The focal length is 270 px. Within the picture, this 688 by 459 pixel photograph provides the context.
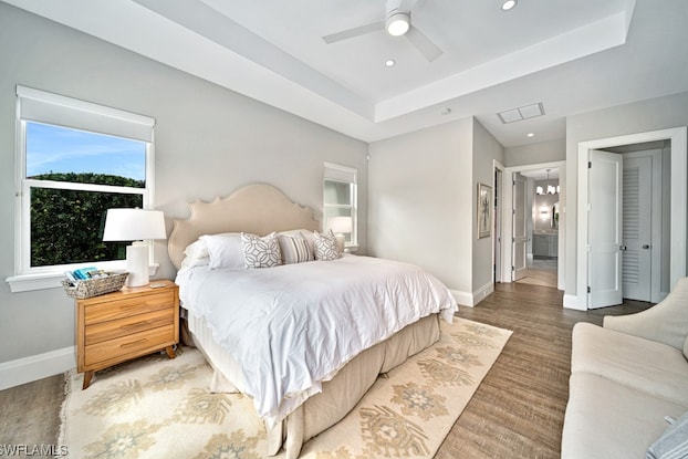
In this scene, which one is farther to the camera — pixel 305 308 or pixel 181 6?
pixel 181 6

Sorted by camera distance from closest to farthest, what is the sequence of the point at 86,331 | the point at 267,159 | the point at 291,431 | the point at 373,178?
the point at 291,431 → the point at 86,331 → the point at 267,159 → the point at 373,178

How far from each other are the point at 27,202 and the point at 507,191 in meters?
6.77

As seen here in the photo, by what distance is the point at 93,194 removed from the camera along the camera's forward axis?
95.9 inches

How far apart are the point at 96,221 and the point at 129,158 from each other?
0.66m

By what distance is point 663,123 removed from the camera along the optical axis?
3255mm

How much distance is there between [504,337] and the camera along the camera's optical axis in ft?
9.43

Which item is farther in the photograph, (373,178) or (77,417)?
(373,178)

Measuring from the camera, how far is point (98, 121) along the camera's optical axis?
240 centimetres

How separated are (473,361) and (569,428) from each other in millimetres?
1381

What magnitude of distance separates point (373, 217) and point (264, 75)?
122 inches

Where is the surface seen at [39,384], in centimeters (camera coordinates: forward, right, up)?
(205, -232, -118)

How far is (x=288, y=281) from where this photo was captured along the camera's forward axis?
194 cm

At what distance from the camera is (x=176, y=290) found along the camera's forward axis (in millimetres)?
2383

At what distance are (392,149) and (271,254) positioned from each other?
324cm

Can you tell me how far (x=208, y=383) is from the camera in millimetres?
2078

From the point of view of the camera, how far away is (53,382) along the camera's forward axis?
2.08 meters

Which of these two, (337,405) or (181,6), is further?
(181,6)

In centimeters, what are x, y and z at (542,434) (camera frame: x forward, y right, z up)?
(158, 117, -121)

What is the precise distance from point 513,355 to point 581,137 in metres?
3.33

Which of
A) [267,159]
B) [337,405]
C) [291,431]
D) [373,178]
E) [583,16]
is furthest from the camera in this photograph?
[373,178]

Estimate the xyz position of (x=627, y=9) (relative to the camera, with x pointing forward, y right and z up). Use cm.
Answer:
(217, 233, 181)

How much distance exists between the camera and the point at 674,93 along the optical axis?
316 cm
